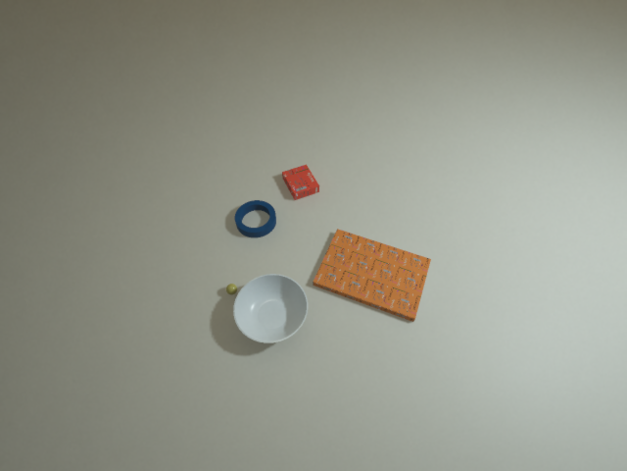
From the lens, the box seen at (301, 182) is about 1031 mm away.
The distance between the lens and the point at (19, 336) is 808 mm.
The camera is separated from the bowl seen at (270, 308) by 839 mm.
In camera coordinates, the book seen at (373, 274) has a depth of 875 mm.
The depth of the point at (385, 273) is 876 mm.
